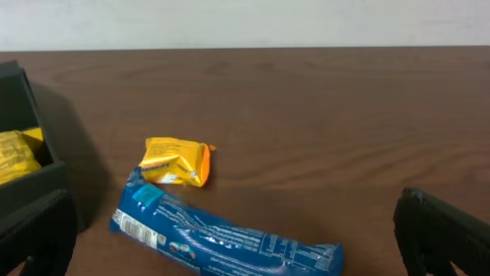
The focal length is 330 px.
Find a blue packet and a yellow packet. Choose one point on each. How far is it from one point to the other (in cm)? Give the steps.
Blue packet: pixel (221, 250), depth ≈ 22.2 cm
Yellow packet: pixel (173, 164), depth ≈ 30.8 cm
Offset in the image plane ≈ 6.2 cm
Depth offset = 30.8 - 22.2 = 8.6 cm
Total distance = √(offset in the image plane² + depth offset²) = √(6.2² + 8.6²) = 10.6 cm
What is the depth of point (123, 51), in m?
0.59
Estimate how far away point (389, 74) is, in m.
0.52
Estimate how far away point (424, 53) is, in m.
0.60
